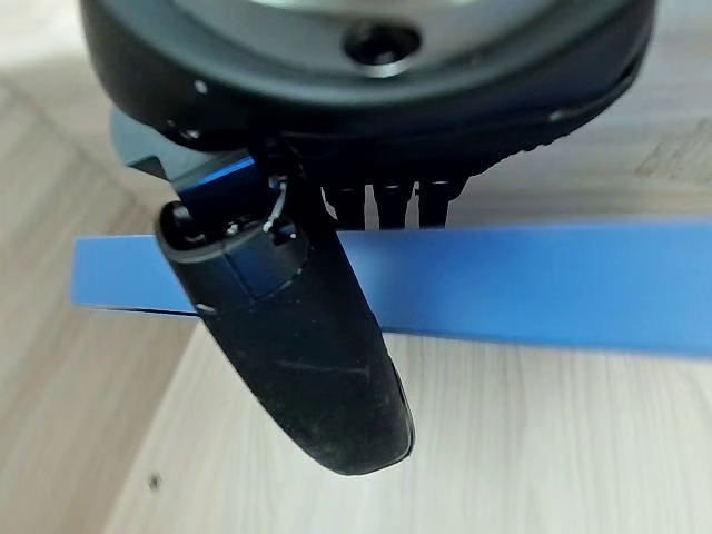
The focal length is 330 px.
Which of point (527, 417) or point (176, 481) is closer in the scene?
point (527, 417)

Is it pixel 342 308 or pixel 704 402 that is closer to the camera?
pixel 342 308

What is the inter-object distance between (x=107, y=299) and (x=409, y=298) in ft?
0.428

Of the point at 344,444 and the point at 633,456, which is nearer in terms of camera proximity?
the point at 344,444

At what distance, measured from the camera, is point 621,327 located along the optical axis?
0.285ft

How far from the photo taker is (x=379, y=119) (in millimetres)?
46

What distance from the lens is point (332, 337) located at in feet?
0.211

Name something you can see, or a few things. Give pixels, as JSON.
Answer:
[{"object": "blue folder", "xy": [533, 289]}]

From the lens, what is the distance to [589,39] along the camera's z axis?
0.041 metres

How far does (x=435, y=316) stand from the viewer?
9.9 centimetres

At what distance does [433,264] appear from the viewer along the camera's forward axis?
10.0 centimetres

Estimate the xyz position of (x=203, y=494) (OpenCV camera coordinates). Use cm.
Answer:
(-12.6, 17.9, 27.7)

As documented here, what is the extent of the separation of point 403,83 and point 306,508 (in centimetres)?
27.9

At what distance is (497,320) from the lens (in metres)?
0.095

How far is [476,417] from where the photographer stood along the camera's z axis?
23.2 centimetres

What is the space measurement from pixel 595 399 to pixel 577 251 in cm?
18.3

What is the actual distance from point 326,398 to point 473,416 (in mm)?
196

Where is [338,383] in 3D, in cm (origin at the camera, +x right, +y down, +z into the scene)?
(-0.4, 2.2, 7.1)
